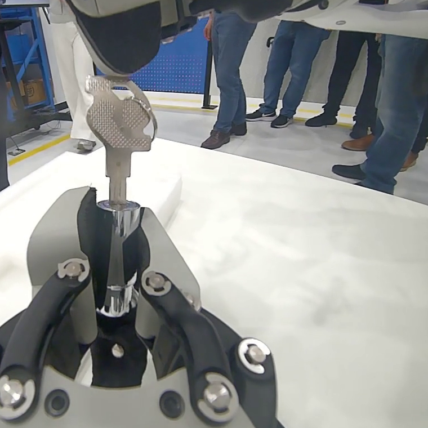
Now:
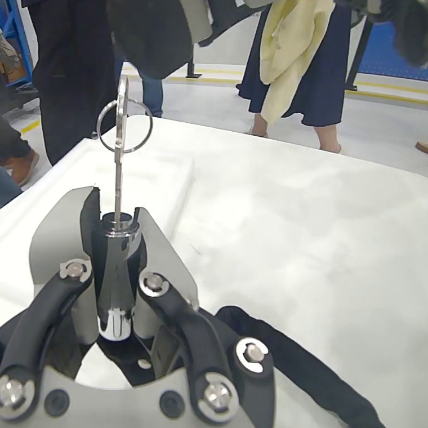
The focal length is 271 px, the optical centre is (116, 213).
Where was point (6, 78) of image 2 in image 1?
[25, 100]
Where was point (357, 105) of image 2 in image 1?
hidden
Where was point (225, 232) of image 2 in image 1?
[204, 261]
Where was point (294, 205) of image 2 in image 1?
[290, 234]
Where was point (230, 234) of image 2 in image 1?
[208, 263]
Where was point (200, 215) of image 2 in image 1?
[177, 239]
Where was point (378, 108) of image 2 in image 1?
hidden
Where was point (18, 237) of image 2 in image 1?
out of view
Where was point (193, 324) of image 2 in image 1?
on the gripper
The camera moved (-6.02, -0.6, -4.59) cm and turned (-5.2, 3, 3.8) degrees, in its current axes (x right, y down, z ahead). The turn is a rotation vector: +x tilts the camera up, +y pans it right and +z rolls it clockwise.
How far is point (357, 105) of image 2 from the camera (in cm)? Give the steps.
In image 1: hidden, so can't triangulate
Depth ≈ 208.9 cm
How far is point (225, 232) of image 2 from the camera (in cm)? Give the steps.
In image 1: (204, 261)
Lens distortion: small
Corrected for the turn = (204, 261) rotated by (5.2, -3, -3.8) degrees = (190, 230)
Shift in x = 190 − 225 = -35 px
Pixels from centre = 190 − 116 = 74 px
Depth = (focal length × move right − pixels from centre × move ahead) ÷ shift = (271 × (-6.02) − 74 × (-4.59)) ÷ (-35) = (-1631.42 − (-339.66)) ÷ (-35) = -1291.76 ÷ (-35) = 36.9 cm
